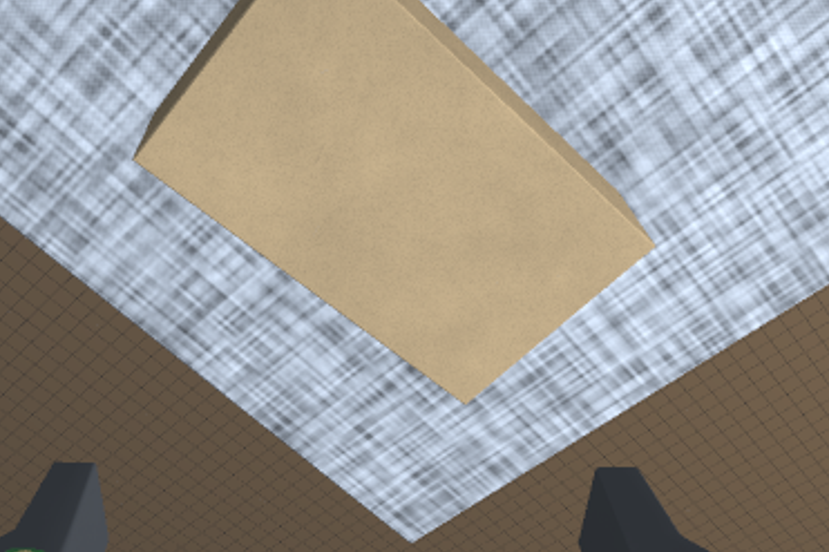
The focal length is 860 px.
The forward distance from the fingertips along the gripper's axis to the box near column 387, row 166 is 23.1 centimeters.
The forward distance from the fingertips along the gripper's axis to the spot at pixel column 204, row 269 is 29.8 centimeters.
The forward distance from the fingertips along the gripper's axis to the spot at pixel column 751, row 179 is 29.7 centimeters.
The forward distance from the fingertips along the gripper's axis to the spot at pixel column 544, row 220 is 23.3 centimeters.
Compared with the jaws, the box near column 387, row 166 is off to the right.
The lateral correction needed for the spot at pixel column 544, row 220 is to the right.
Taken left-right from the claw, the spot at pixel column 751, row 179 is located 21.7 centimeters to the right.
